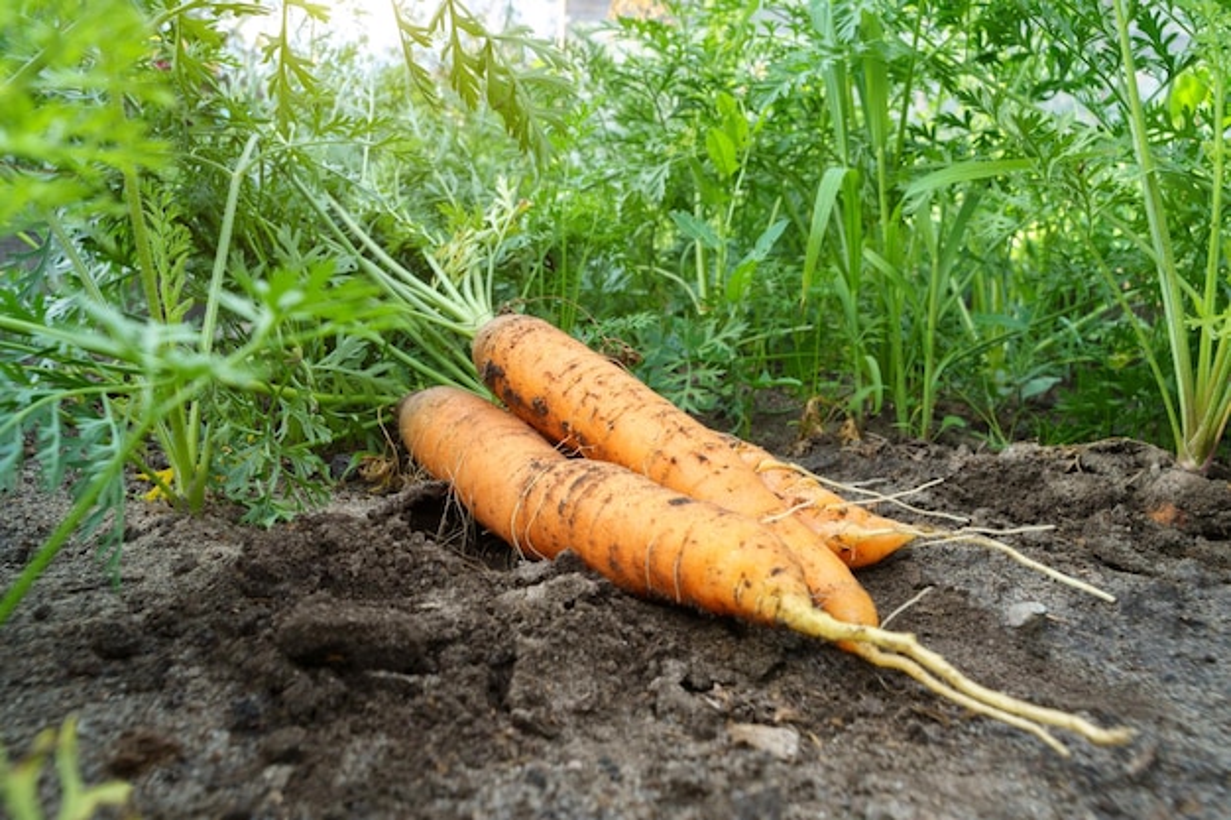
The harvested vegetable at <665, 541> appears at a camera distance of 38.4 cm.
